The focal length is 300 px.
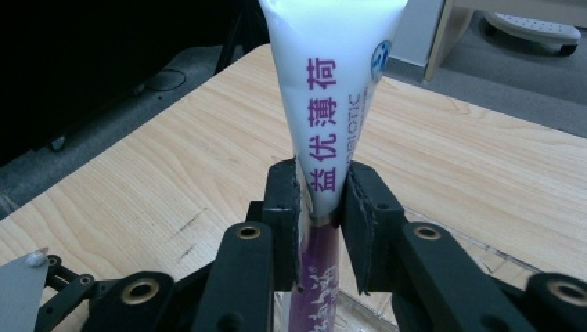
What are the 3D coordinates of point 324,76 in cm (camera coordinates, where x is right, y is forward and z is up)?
(0.8, 7.2, 2.1)

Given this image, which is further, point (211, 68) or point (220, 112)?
point (211, 68)

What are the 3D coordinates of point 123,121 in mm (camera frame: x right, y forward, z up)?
(-755, 1338, 200)

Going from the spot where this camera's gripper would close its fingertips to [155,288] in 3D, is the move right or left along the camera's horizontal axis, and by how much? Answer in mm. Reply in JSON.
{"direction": "left", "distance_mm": 35}

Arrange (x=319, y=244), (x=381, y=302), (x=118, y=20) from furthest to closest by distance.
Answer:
(x=118, y=20), (x=381, y=302), (x=319, y=244)

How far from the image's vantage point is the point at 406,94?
1.137 ft

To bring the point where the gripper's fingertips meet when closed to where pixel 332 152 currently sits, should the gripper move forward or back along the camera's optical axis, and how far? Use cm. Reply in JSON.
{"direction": "back", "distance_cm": 2.9}

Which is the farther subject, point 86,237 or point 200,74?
point 200,74

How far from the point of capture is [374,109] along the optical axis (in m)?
0.33

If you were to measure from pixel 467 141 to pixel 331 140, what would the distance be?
265mm

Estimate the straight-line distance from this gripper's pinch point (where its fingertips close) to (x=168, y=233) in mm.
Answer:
186

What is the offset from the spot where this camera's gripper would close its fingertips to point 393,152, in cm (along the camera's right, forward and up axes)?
(8.9, 17.8, 1.9)

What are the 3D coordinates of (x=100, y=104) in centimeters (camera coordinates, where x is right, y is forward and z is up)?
(-82.8, 128.4, 26.4)

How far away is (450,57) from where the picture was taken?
1.44m

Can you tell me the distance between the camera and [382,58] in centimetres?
7.3

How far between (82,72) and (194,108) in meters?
1.11

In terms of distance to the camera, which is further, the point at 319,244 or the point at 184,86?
the point at 184,86

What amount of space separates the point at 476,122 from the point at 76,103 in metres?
1.40

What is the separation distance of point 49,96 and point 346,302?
1.36 meters

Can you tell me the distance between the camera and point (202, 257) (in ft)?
0.77

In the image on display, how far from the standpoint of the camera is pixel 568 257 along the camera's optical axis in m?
0.21

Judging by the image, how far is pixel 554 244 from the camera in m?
0.22

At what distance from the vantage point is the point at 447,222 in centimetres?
23.9

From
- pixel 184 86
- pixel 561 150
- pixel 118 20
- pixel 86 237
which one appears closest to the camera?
pixel 86 237

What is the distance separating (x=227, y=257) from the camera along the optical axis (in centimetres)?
6.2

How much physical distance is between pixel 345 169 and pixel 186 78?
5.255 ft

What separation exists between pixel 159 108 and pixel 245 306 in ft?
4.88
